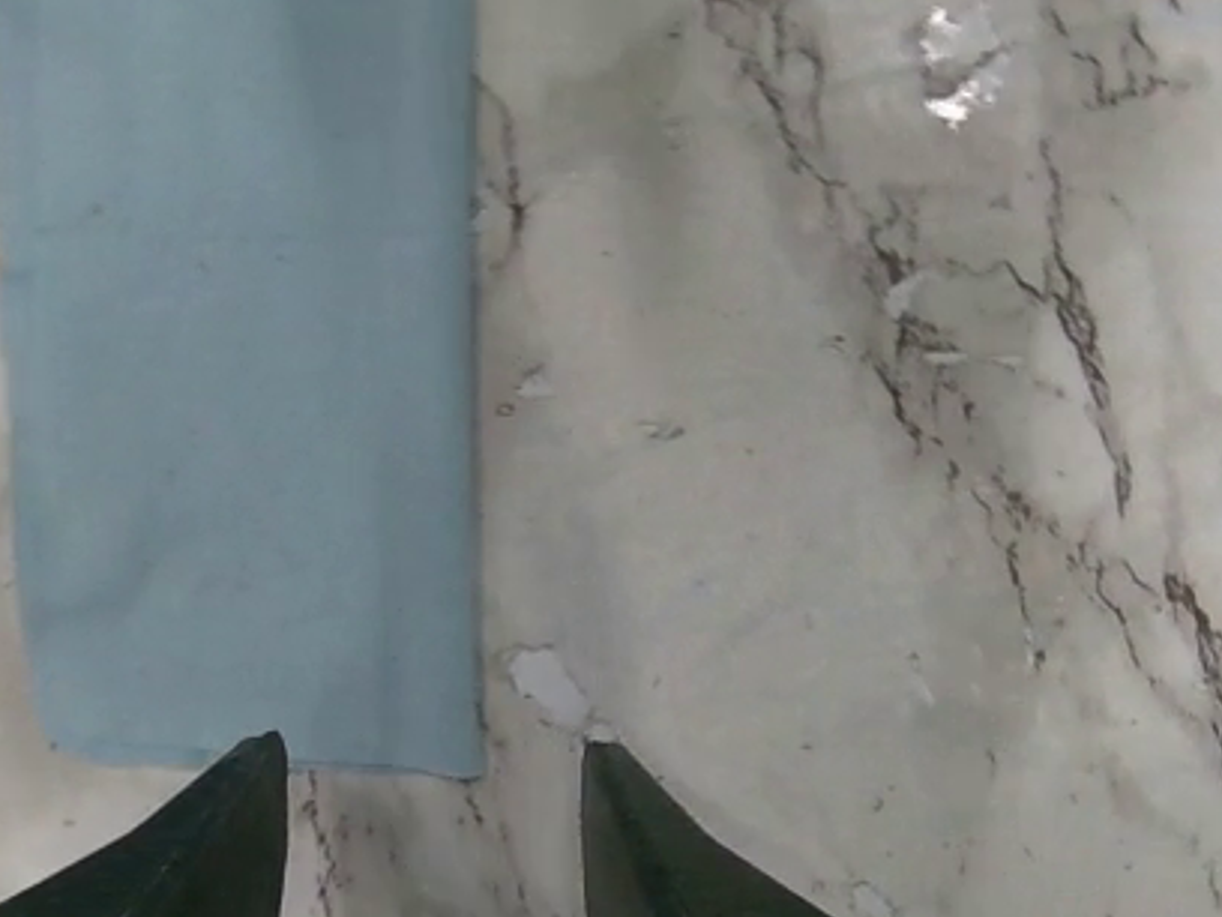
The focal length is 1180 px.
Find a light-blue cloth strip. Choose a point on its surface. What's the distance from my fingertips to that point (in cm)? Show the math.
Where the fingertips would meet: pixel (433, 771), depth: about 14.9 cm
Light-blue cloth strip: pixel (238, 337), depth: about 16.7 cm
Forward = object depth - fingertip depth = 16.7 - 14.9 = 1.8 cm
Right of the fingertips: about -2.9 cm
Down from the fingertips: about -5.9 cm
Distance = sqrt(forward^2 + right^2 + down^2) = sqrt(1.8^2 + (-2.9)^2 + (-5.9)^2) = 6.8 cm
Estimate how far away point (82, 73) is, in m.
0.166
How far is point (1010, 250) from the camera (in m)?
0.149
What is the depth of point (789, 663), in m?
0.159
